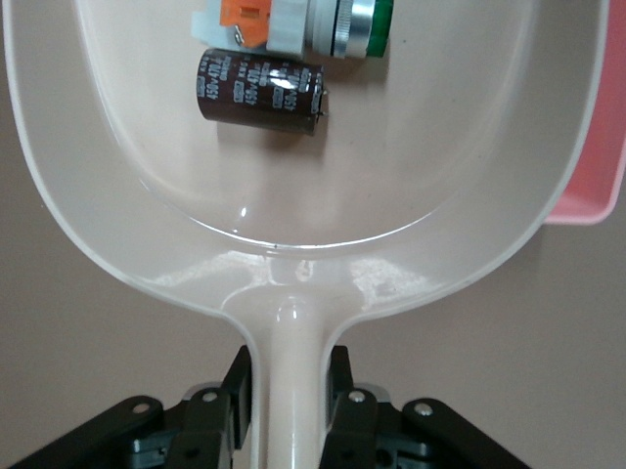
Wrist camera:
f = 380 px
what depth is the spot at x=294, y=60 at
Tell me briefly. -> Approximately 0.179 m.
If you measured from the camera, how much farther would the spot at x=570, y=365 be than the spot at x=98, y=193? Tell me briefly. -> That's about 0.199 m.
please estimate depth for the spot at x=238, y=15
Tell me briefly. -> I'd estimate 0.172 m.
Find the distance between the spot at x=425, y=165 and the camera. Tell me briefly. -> Looks like 0.190 m.
